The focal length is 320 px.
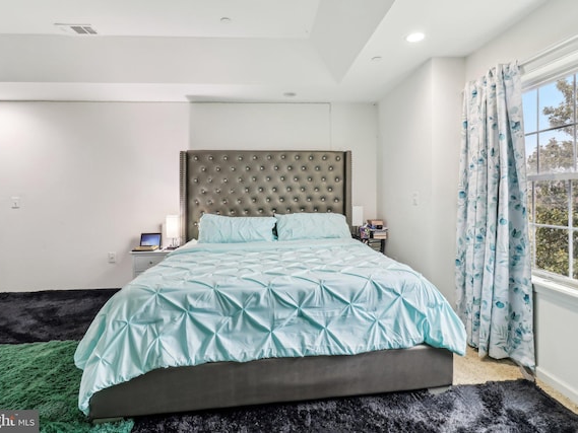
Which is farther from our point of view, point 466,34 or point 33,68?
point 33,68

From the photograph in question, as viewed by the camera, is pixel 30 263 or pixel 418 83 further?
pixel 30 263

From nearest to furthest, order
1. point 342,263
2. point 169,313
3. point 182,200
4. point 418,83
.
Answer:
point 169,313 → point 342,263 → point 418,83 → point 182,200

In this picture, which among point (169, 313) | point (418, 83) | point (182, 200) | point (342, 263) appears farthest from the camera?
point (182, 200)

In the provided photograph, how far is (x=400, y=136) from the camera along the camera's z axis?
3.23 meters

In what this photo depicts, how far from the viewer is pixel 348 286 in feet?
5.78

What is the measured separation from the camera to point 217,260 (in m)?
2.42

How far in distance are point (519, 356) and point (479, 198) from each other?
1053 millimetres

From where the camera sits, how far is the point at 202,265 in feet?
7.37

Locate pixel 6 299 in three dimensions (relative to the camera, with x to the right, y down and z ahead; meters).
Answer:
(-3.01, 0.89, 3.47)

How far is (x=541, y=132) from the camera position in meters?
2.08

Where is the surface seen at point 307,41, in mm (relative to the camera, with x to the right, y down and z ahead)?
(178, -1689, 3088)

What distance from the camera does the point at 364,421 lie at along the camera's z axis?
159cm

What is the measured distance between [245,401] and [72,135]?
11.5 ft

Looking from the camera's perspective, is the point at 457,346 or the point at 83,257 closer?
the point at 457,346

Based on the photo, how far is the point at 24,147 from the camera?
11.9 ft

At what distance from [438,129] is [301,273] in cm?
173

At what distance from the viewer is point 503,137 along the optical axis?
2.06 m

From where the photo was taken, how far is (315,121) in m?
3.78

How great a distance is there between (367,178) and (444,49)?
1650mm

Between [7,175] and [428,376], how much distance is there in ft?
14.9

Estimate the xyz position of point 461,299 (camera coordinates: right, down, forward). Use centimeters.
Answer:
(134, 65, 247)

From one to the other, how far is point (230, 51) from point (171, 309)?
2.52 meters
